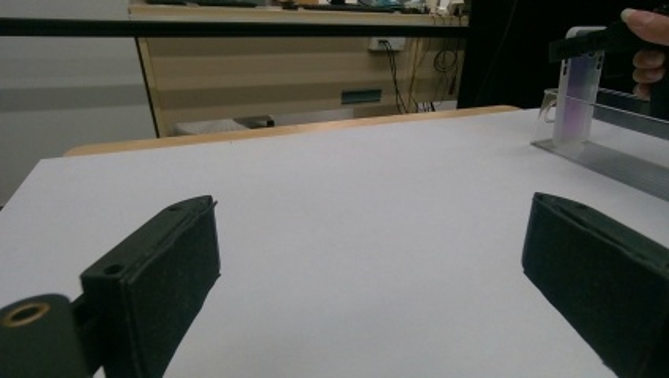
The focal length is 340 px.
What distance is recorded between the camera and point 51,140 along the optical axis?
1.23 metres

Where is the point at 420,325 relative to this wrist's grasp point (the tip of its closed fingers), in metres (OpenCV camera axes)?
(0.039, 0.071, 0.083)

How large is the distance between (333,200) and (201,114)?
1.28 m

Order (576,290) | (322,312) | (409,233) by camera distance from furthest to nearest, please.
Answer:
(409,233) > (322,312) > (576,290)

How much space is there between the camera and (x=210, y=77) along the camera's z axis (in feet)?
4.49

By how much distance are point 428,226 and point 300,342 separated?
0.492 feet

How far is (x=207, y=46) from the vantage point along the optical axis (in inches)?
51.56

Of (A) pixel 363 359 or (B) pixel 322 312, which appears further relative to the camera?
(B) pixel 322 312

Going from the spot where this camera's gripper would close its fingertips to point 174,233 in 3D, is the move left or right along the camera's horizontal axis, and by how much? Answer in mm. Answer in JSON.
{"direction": "left", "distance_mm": 45}

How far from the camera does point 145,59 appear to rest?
124.5cm

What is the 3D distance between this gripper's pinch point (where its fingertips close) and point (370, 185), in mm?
238

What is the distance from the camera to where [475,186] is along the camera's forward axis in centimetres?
35.3

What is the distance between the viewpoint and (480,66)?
1441mm

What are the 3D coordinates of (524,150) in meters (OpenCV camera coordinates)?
(0.250, -0.051, 0.451)

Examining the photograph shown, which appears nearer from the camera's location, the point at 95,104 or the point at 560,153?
the point at 560,153

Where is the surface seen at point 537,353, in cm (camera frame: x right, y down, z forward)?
(10.9, 8.9, 18.3)

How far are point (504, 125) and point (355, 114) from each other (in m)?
1.21

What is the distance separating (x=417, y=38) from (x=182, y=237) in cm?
176.1

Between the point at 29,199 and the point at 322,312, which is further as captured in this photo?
the point at 29,199

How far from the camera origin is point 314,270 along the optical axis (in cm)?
23.6

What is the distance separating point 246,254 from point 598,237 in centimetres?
21.6

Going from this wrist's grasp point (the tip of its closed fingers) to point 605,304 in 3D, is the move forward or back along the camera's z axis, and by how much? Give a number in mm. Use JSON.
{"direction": "back", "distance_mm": 44}

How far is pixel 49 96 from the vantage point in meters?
1.17

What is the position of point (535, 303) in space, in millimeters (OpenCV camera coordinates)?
(126, 72, 215)

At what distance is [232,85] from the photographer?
1414mm

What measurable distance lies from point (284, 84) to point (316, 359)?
4.728 feet

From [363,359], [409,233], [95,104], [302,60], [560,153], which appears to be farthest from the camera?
[302,60]
